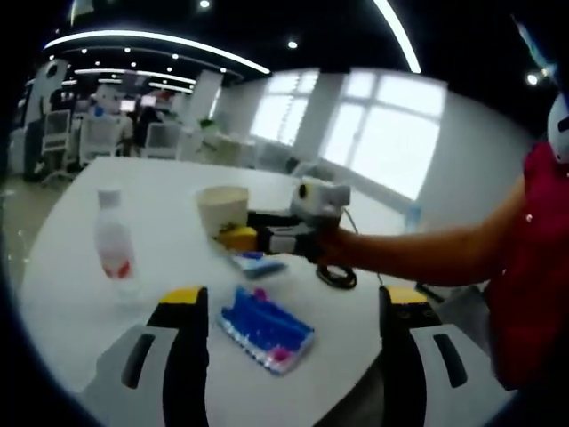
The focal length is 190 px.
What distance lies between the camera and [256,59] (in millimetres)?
3548

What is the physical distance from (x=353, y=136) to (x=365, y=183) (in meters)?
0.76

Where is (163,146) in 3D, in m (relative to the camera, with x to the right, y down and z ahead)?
(-1.460, -0.714, 1.686)

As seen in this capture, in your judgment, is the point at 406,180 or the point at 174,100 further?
the point at 174,100

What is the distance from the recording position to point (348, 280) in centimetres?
42.4

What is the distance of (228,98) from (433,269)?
6761mm

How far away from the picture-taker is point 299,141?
336.0cm

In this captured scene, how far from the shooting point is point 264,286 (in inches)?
13.36

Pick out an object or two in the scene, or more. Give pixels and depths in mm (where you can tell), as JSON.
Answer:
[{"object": "smaller blue packet", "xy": [258, 263], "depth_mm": 373}, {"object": "blue snack packet", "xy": [265, 327], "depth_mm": 226}, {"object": "clear bottle", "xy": [114, 245]}]

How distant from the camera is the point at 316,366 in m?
0.20

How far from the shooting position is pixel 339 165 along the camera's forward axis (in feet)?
9.25

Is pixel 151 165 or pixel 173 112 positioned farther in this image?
pixel 173 112

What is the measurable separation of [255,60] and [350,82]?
266.1cm

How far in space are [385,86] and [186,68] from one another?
5.55 m

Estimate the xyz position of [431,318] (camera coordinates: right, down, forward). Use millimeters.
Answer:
(67, 53, 61)

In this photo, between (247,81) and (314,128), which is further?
(247,81)

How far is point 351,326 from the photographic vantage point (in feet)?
0.96

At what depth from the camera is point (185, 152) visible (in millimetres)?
2499
